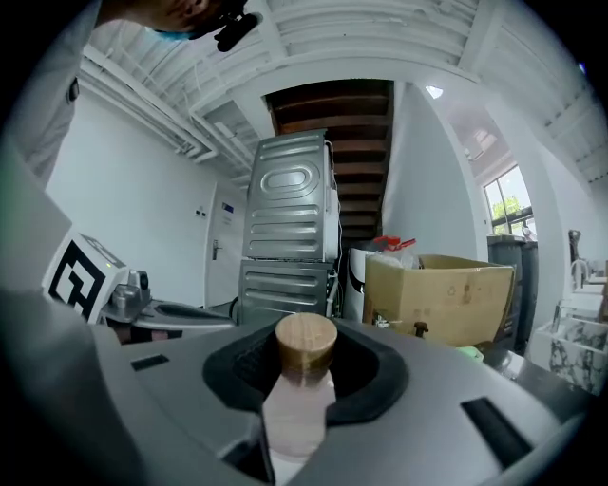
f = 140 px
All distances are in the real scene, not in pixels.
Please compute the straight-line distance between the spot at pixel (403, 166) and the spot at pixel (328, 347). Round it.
1.8 m.
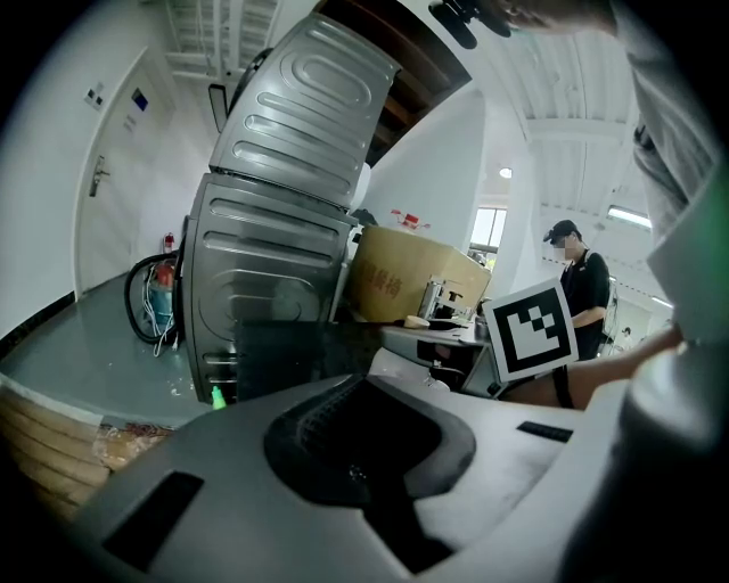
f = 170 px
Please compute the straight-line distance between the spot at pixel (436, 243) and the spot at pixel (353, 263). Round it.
0.5 m.
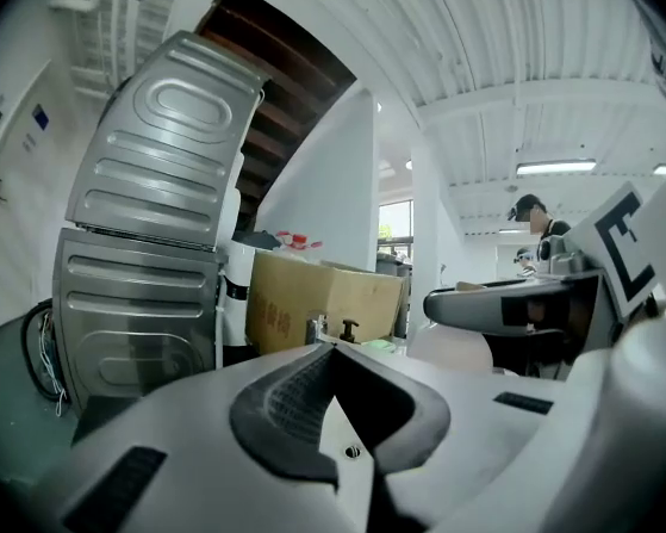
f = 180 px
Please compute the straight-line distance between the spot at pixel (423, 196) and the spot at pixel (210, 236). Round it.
1.8 m.
